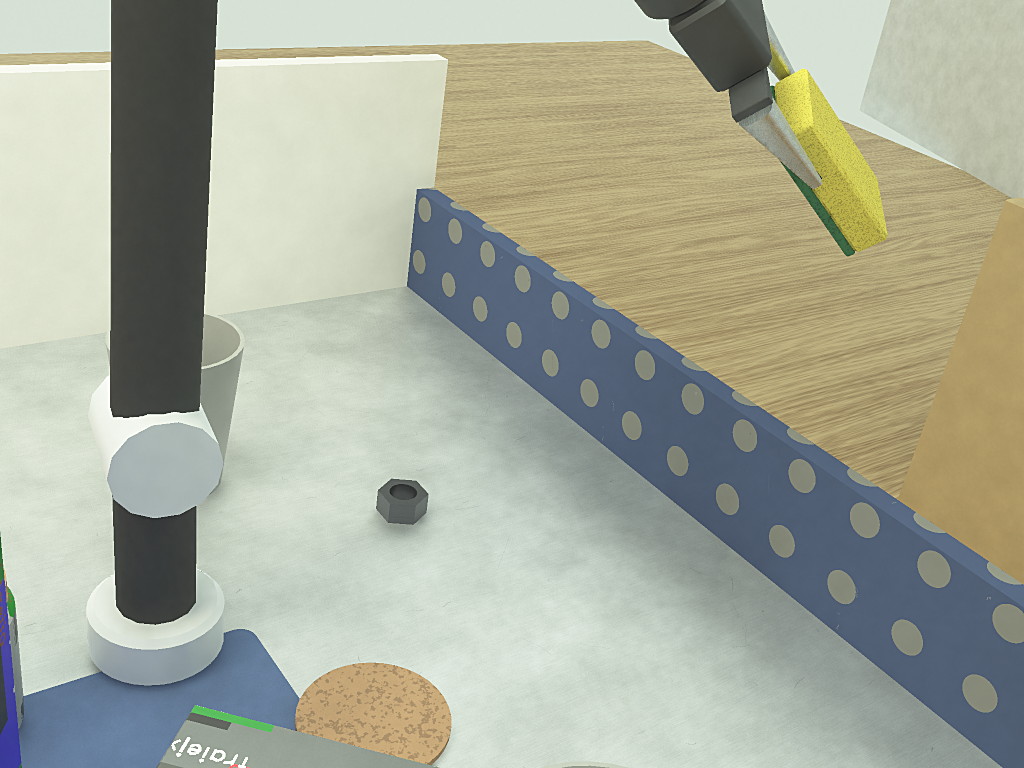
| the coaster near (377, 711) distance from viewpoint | 67.3 cm |
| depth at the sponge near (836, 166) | 70.4 cm |
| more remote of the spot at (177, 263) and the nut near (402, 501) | the nut near (402, 501) |
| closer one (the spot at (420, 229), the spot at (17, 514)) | the spot at (17, 514) |
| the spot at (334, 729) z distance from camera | 65.7 cm |
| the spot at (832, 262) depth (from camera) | 381.8 cm |
